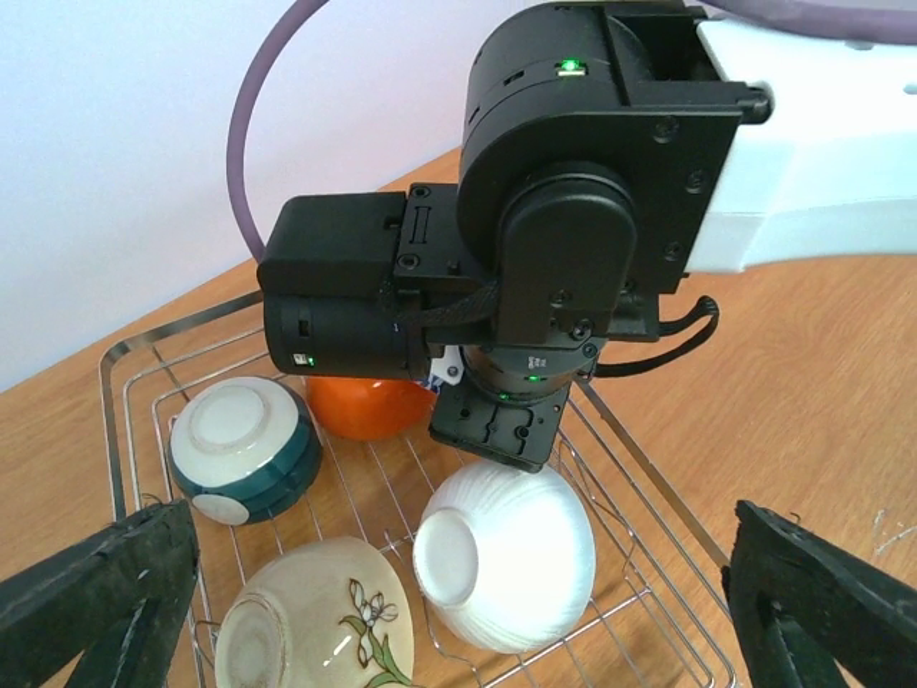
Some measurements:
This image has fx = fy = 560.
**Question:** Which side edge of the frame is the rack at pixel <641, 634> farthest from: left or right? Format: JSON
**Answer:** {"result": "left"}

**Question:** Which side should I shove the rack at pixel <641, 634> from, left or right, so it slides out of the frame across the closer side edge? Format: JSON
**Answer:** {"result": "left"}

